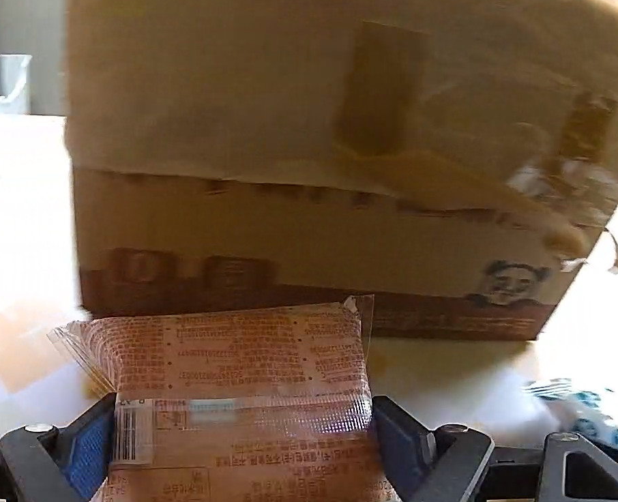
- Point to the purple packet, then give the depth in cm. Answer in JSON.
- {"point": null, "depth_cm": null}
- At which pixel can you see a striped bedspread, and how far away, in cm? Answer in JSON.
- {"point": null, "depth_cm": null}
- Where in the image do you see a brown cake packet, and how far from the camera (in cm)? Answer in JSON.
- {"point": [247, 421], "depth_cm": 13}
